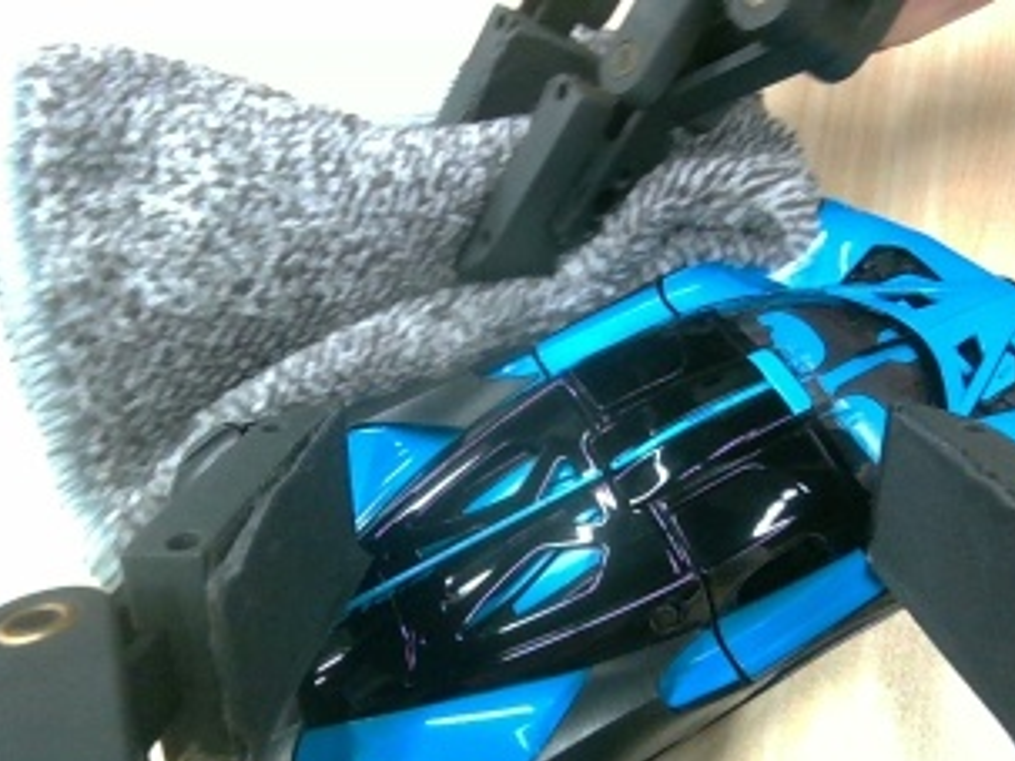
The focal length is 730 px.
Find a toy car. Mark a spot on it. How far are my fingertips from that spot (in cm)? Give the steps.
Where the fingertips would meet: pixel (605, 451), depth ≈ 11.4 cm
Toy car: pixel (607, 491), depth ≈ 9.0 cm
Forward = object depth - fingertip depth = 9.0 - 11.4 = -2.4 cm
Right of the fingertips ≈ -0.2 cm
Down from the fingertips ≈ 0.3 cm
Distance = sqrt(forward^2 + right^2 + down^2) = sqrt((-2.4)^2 + (-0.2)^2 + 0.3^2) = 2.4 cm
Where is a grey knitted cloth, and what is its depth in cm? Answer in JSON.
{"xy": [229, 286], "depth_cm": 11.2}
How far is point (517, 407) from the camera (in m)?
0.098
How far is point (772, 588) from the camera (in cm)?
8.9
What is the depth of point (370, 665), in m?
0.084
